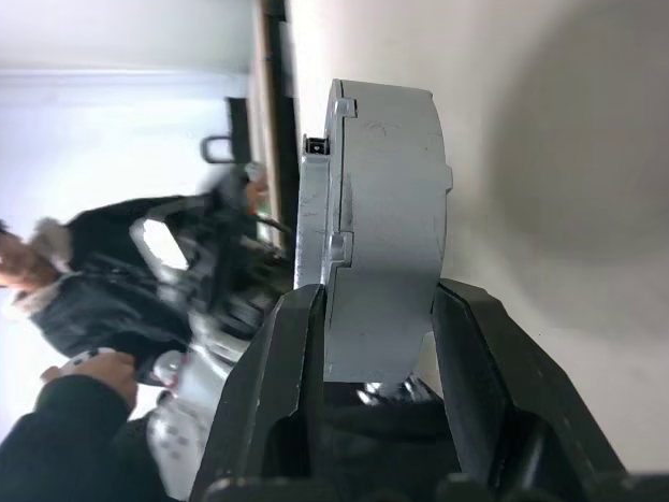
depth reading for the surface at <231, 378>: 6.7 centimetres
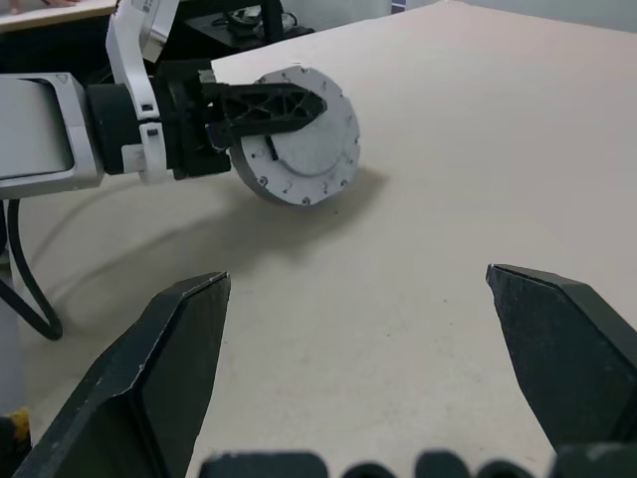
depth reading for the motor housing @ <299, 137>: 23.7 centimetres
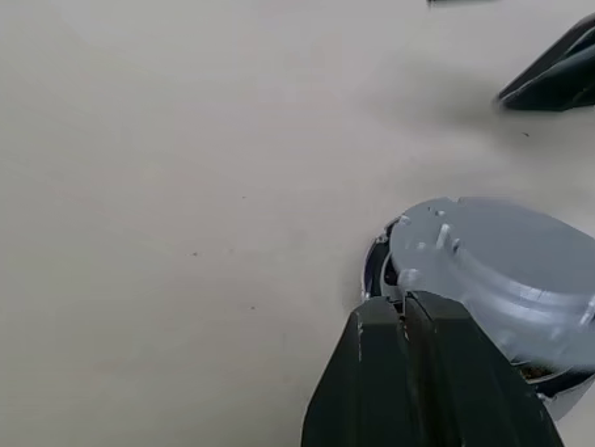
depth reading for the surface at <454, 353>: 6.9 centimetres
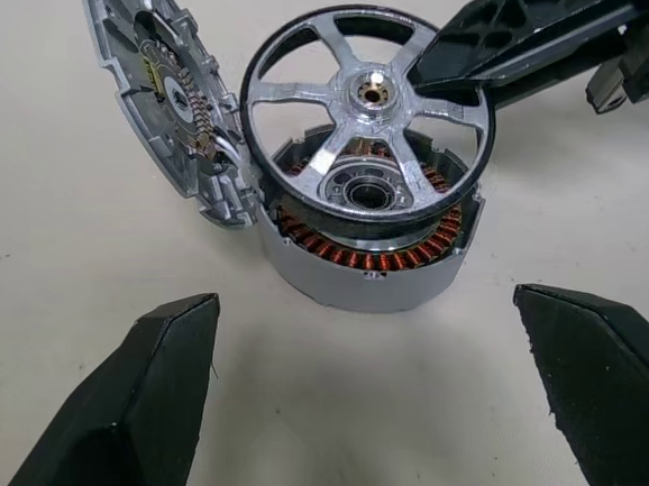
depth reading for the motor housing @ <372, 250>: 14.6 centimetres
